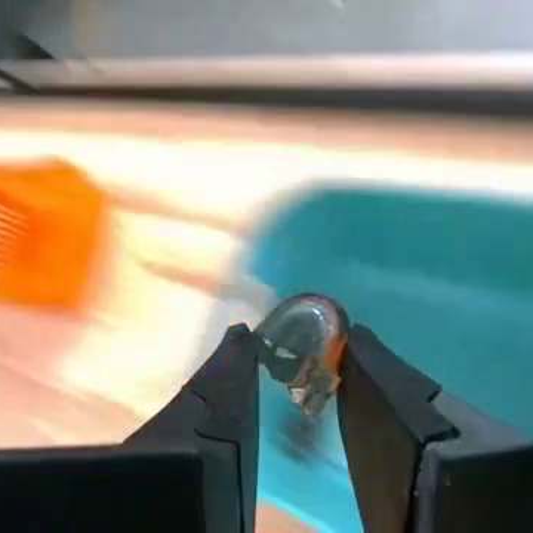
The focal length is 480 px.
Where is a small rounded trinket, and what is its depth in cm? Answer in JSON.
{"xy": [301, 344], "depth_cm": 10.3}
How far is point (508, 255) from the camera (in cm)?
20.4
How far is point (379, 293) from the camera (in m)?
0.263
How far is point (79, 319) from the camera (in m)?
0.376
